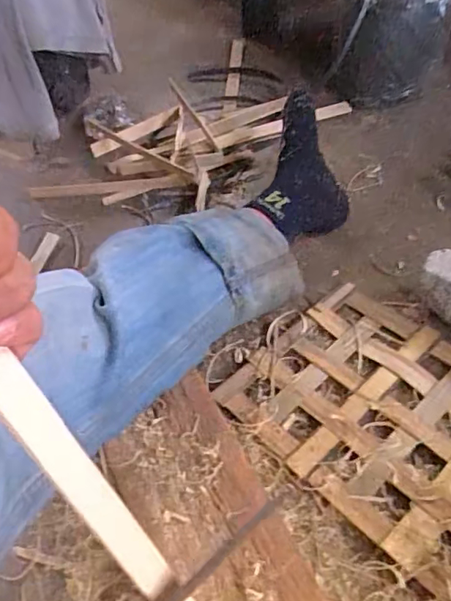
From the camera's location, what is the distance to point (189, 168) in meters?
0.786

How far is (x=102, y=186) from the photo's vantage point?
31.98 inches

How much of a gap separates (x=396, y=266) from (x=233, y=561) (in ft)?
1.333

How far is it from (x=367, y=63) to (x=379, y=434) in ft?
2.060

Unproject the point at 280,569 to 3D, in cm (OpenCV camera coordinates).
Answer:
(4.2, 20.5, 41.2)

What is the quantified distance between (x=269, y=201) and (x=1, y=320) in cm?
48.7

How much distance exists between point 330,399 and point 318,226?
250 mm

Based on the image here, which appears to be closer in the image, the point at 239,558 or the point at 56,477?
the point at 56,477

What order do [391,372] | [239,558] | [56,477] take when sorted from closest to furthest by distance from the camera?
[56,477]
[239,558]
[391,372]

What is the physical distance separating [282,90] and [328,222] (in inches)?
16.91

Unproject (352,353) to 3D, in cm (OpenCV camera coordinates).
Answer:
(13.9, 5.7, 58.5)

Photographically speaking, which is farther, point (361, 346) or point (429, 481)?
point (361, 346)

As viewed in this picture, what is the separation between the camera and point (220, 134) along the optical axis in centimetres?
86.9

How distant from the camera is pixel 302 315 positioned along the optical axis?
0.619 m

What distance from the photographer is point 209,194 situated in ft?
2.648

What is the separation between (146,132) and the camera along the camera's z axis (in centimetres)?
90.9

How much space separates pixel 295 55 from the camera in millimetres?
1041

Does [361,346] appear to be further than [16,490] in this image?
Yes

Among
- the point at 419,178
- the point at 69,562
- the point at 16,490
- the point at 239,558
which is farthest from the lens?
the point at 419,178

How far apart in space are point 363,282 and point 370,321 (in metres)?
0.062

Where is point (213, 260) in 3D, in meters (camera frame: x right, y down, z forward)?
(-0.013, -0.042, 0.551)

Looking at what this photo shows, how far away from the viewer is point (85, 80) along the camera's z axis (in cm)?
93.9

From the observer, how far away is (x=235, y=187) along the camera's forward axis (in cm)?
81.0
